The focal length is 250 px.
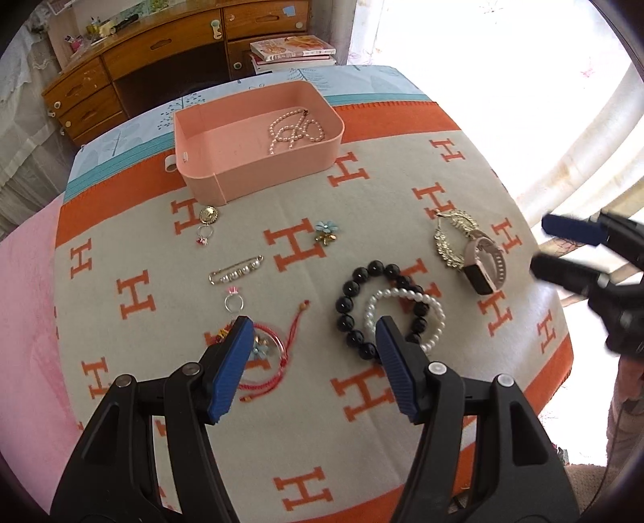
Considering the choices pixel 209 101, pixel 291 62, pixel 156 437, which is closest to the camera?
pixel 156 437

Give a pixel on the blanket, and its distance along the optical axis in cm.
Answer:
(403, 193), 26.7 cm

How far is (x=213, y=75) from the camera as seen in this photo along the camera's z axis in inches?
37.36

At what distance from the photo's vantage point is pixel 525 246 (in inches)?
10.21

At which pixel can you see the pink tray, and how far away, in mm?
[226, 177], 211 mm

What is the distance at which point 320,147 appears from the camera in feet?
0.754

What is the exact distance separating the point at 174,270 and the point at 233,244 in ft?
0.219

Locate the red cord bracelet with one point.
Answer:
(274,354)

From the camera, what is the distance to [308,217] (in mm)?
246

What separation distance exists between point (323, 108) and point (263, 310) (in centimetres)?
23.7

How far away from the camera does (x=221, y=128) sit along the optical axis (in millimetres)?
284

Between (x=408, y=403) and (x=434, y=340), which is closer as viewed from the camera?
(x=408, y=403)

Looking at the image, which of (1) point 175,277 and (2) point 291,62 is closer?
(1) point 175,277

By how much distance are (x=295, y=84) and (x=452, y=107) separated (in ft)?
1.027

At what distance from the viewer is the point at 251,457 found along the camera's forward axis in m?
0.156

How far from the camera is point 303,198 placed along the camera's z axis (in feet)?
0.832

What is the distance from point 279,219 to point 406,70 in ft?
1.691

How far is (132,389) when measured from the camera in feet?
0.185

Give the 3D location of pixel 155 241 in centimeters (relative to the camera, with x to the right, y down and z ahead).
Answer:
(-17.0, -1.2, 22.3)

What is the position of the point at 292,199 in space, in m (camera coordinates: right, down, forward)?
(-0.024, -0.055, 0.252)
